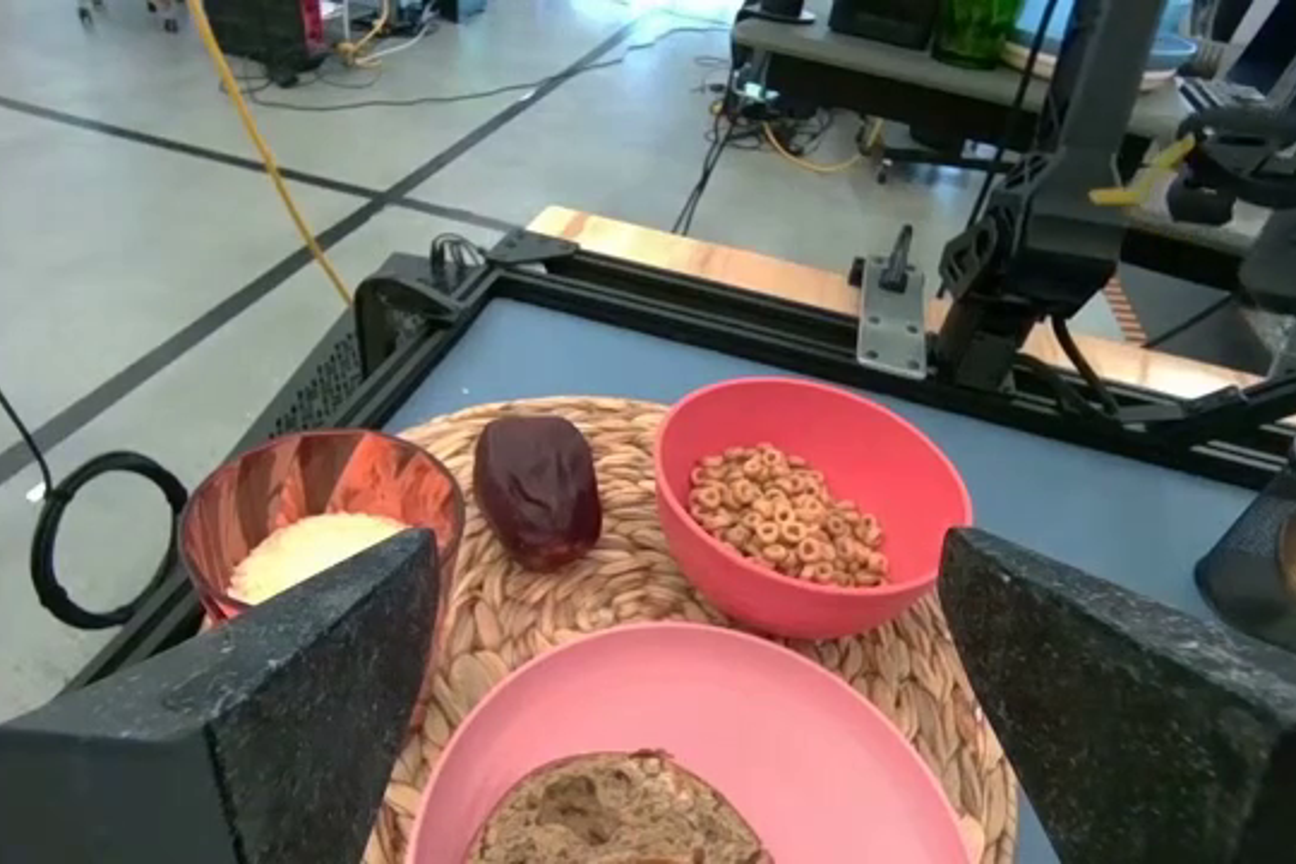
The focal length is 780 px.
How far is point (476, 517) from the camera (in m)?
0.416
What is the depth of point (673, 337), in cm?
58.9
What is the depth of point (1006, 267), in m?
0.483
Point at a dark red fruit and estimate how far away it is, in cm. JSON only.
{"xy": [534, 469], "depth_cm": 37.3}
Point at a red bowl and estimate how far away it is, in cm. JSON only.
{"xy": [879, 459], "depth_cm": 41.0}
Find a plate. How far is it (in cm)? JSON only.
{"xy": [694, 692], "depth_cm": 33.5}
